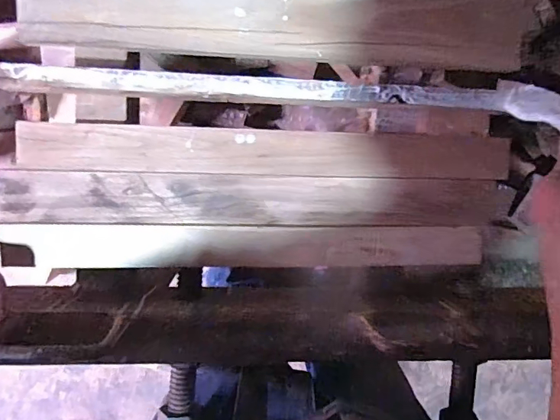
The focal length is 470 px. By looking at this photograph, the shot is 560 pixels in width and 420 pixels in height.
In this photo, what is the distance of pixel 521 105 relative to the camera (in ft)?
1.48

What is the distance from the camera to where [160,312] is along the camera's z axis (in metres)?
0.48

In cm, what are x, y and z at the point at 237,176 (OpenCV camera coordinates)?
(-4.5, -3.5, 49.9)

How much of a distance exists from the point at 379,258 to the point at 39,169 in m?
0.37

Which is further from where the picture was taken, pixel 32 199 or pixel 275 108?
pixel 275 108

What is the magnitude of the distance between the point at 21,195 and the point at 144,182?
0.394 ft

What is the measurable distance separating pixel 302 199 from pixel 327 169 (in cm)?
4.3

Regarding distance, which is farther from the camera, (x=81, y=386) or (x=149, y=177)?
(x=81, y=386)

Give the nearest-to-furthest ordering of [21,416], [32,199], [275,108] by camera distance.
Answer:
[32,199], [275,108], [21,416]

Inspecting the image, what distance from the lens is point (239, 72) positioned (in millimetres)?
1016

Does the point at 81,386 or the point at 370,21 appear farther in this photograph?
the point at 81,386

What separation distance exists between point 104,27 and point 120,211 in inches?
7.21

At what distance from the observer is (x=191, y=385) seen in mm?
537

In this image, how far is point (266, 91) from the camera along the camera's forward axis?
462mm

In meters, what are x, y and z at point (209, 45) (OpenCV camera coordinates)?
(-0.072, -0.169, 0.484)

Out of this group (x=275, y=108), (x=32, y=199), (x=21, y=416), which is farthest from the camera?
(x=21, y=416)

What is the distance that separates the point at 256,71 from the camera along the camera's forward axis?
102.9cm

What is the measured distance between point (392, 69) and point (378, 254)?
20.8 cm

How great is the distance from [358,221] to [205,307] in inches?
7.54

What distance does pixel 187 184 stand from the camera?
0.49 metres

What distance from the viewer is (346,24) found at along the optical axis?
492mm

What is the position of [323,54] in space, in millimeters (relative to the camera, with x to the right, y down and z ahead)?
(46, -165, 492)

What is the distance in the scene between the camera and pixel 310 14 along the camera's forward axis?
0.48 meters
